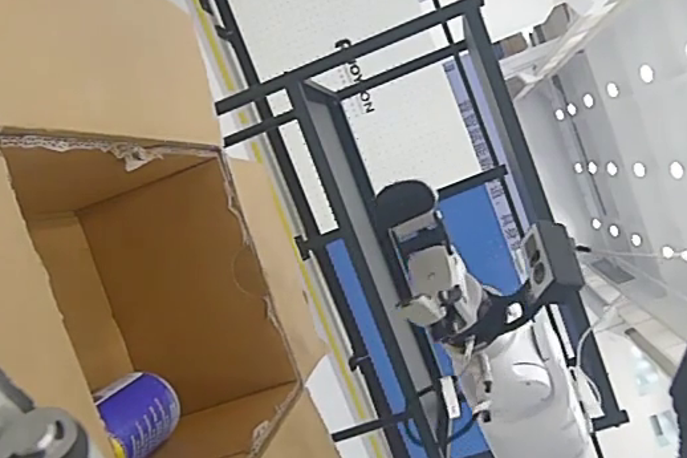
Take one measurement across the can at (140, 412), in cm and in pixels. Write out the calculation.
Actual span ≈ 6.1 cm
Opposite edges: (125, 378), (157, 449)
Apparent span = sqrt((157 - 125)^2 + (449 - 378)^2) = 78 px
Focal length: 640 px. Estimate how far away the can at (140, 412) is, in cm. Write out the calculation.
Depth = focal length * actual span / apparent span = 640 * 6.1 / 78 = 50.1 cm
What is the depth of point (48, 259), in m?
0.54
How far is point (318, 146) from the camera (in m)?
1.13
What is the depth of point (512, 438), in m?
0.64
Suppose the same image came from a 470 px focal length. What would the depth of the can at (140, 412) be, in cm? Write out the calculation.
Depth = focal length * actual span / apparent span = 470 * 6.1 / 78 = 36.8 cm
